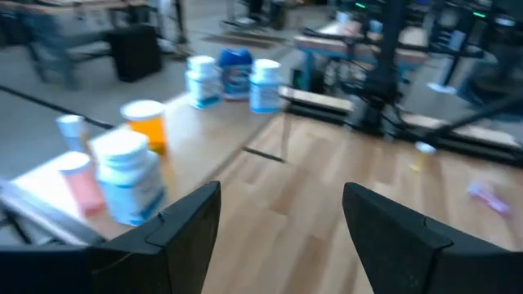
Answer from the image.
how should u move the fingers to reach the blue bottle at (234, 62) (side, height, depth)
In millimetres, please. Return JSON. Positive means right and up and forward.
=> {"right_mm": -62, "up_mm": 40, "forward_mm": 397}
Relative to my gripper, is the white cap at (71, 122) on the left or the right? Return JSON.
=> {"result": "left"}
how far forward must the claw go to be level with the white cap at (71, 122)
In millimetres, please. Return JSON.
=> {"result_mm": 179}
